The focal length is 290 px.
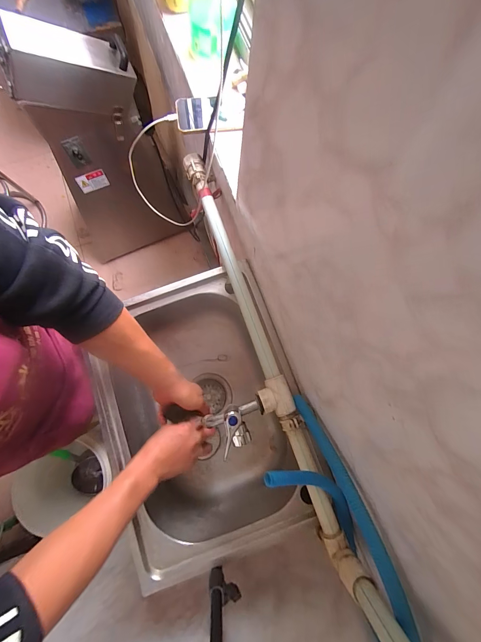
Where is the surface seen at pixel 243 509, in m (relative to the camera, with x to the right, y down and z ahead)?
(0.002, 0.340, 0.563)

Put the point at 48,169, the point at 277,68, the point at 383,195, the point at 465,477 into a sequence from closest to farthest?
the point at 383,195 → the point at 465,477 → the point at 277,68 → the point at 48,169

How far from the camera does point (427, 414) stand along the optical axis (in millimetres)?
199

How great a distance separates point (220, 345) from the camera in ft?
2.31

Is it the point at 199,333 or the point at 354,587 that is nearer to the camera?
the point at 354,587

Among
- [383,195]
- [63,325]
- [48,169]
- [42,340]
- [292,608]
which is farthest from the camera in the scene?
[48,169]

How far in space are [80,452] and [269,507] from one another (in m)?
0.91

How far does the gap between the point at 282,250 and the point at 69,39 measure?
34.43 inches

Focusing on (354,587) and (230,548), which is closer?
(354,587)

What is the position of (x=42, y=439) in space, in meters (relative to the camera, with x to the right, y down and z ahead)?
(-0.373, 0.217, 0.548)

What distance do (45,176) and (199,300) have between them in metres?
1.48

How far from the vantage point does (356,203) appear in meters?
0.19

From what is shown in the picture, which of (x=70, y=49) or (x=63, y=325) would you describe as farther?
(x=70, y=49)

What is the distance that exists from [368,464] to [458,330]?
24.6 cm

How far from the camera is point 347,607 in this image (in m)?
0.51

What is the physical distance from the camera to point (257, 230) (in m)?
0.43

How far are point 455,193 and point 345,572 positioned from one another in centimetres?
48.6

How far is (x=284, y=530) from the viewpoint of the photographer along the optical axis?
0.50 metres

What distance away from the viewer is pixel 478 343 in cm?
14.0

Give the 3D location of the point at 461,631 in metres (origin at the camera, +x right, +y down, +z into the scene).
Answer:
(0.178, 0.249, 0.265)

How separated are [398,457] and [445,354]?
0.449ft

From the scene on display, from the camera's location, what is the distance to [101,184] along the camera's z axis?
104.0 cm

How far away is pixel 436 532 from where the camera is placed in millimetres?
246
